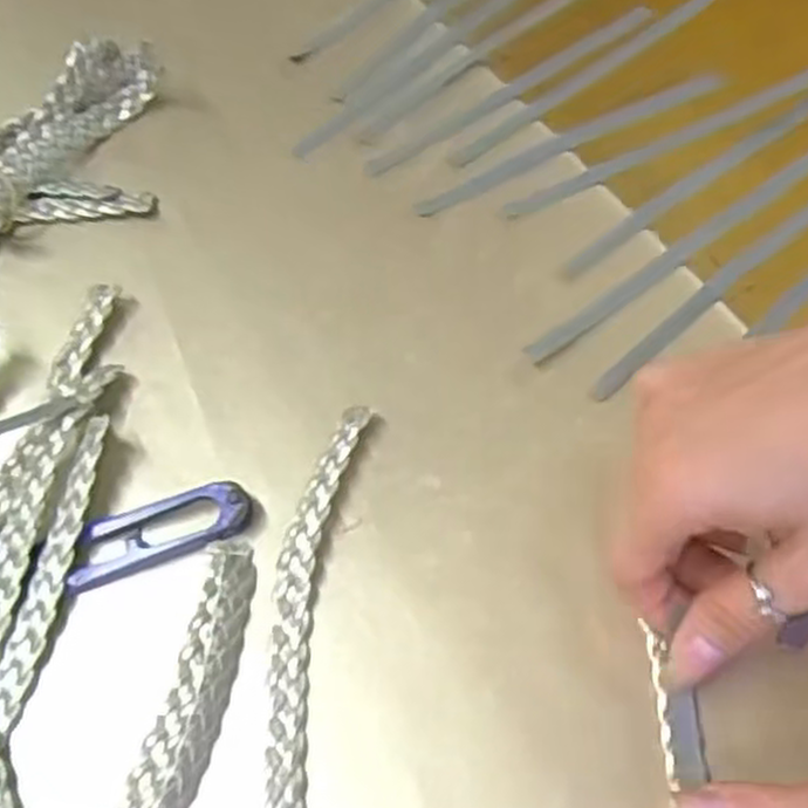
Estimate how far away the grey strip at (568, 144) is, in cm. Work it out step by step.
Edge pixels: (414, 210), (718, 76)
Physical size ~ 15.2 cm
Apparent size = sqrt((718 - 414)**2 + (210 - 76)**2) = 332 px
Focal length ~ 920 px
Distance = focal length * physical size / apparent size = 920 * 15.2 / 332 = 42.1 cm
